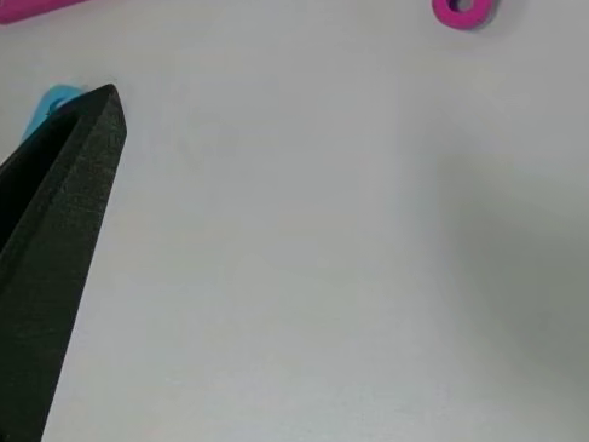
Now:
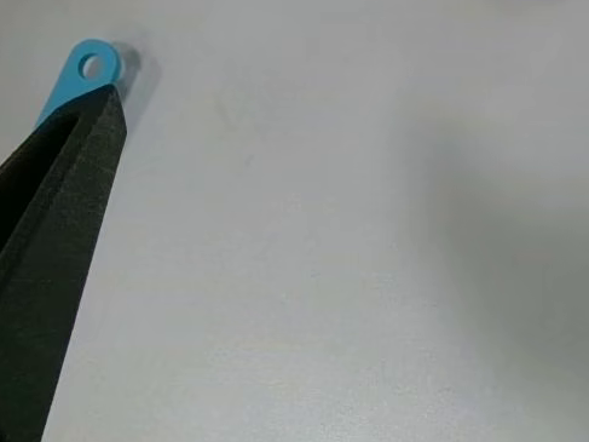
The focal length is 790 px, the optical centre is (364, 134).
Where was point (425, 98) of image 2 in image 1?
[376, 133]
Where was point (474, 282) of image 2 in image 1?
[425, 307]
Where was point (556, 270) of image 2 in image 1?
[501, 293]
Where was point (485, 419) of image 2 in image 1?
[437, 438]
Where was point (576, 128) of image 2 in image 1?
[517, 158]
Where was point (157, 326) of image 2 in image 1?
[126, 357]
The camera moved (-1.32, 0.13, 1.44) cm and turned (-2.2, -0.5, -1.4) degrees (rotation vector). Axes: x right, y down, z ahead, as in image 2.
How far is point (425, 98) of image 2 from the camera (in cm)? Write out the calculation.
Same point in image 1: (376, 133)
Lens distortion: small
Corrected for the turn = (376, 133) rotated by (2.2, 0.5, 1.4) degrees = (383, 103)
Shift in x = 383 - 425 = -42 px
Pixels from centre = 383 - 364 = 19 px
Depth = (focal length * move right - pixels from centre * move ahead) / shift = (790 * (-1.32) - 19 * 1.44) / (-42) = (-1042.8 - 27.36) / (-42) = -1070.16 / (-42) = 25.5 cm
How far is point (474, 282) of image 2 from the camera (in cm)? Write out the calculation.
Same point in image 1: (425, 307)
Lens distortion: small
Corrected for the turn = (425, 307) rotated by (2.2, 0.5, 1.4) degrees = (428, 277)
Shift in x = 428 - 474 = -46 px
Pixels from centre = 428 - 364 = 64 px
Depth = (focal length * move right - pixels from centre * move ahead) / shift = (790 * (-1.32) - 64 * 1.44) / (-46) = (-1042.8 - 92.16) / (-46) = -1134.96 / (-46) = 24.7 cm
